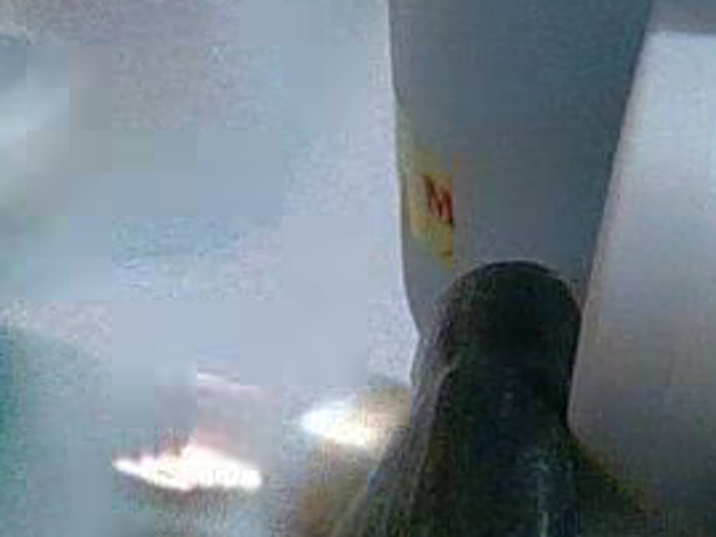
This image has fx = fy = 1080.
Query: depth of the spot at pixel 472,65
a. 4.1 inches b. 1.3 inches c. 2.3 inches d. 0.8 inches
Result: a.
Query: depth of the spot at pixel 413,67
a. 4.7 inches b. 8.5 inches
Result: a.
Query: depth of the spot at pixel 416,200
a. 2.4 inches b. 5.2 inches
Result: b.
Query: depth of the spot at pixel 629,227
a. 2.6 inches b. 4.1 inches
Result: a.
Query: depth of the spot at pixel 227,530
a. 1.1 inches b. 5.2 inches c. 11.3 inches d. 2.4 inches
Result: c.
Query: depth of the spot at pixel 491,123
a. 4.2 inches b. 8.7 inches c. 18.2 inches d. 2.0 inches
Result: a.
